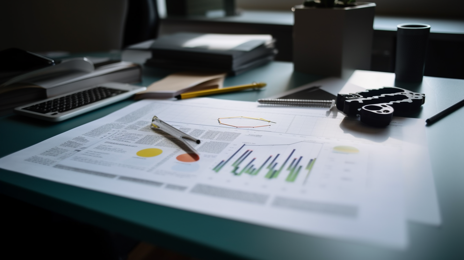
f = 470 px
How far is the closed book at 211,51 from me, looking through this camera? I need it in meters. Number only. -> 1.004
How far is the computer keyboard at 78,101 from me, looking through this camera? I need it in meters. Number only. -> 0.811
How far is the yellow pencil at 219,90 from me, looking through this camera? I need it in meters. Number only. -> 0.868
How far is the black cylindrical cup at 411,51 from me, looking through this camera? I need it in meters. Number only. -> 0.860
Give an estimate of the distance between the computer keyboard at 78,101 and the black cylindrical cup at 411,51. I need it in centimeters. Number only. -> 59.7
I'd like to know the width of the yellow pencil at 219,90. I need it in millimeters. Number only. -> 7
